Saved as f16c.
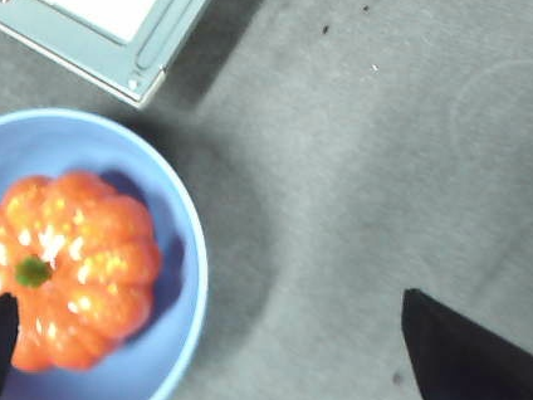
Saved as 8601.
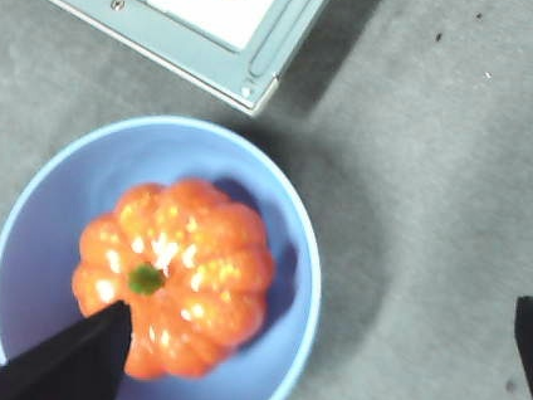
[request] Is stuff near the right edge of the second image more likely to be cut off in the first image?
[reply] No
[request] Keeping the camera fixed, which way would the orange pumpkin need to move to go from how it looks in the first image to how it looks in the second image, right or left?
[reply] Right
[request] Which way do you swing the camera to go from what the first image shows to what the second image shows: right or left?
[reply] Left
